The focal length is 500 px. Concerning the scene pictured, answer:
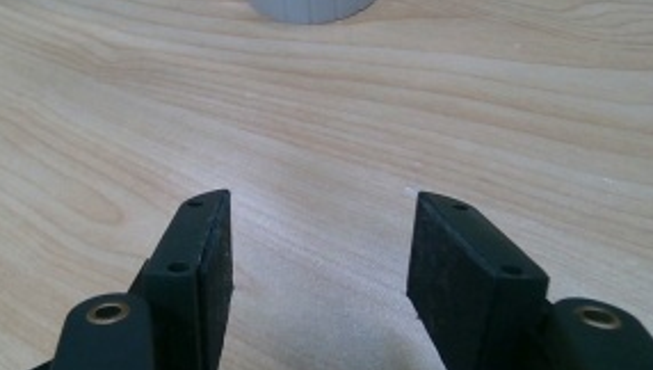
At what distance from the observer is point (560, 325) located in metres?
0.069

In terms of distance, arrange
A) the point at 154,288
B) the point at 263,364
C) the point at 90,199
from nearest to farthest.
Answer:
the point at 154,288
the point at 263,364
the point at 90,199

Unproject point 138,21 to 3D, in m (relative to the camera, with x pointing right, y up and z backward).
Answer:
(-0.081, 0.070, -0.210)

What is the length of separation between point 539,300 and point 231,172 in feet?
0.341

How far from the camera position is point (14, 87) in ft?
0.615

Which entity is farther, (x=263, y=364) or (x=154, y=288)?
(x=263, y=364)

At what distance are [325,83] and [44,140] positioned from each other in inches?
4.00

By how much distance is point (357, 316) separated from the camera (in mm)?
125

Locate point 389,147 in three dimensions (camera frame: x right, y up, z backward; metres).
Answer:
(0.019, 0.012, -0.159)

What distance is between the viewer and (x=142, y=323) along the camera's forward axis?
64mm

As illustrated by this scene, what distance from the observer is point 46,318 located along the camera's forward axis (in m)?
0.126

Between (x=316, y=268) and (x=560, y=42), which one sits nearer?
(x=316, y=268)

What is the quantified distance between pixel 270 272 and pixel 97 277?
0.049 meters

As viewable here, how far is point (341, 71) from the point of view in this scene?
7.16 inches

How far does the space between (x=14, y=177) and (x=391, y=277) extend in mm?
128

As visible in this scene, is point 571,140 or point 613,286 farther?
point 571,140

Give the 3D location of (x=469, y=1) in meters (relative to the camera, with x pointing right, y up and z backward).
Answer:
(0.055, 0.072, -0.205)

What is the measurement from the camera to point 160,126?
170mm

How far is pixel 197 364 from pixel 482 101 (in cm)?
13.2

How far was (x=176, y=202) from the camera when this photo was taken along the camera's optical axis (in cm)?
14.9

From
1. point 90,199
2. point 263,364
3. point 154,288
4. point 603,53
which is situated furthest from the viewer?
point 603,53

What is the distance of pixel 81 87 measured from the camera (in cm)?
18.5

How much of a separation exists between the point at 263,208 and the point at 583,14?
14.1 centimetres
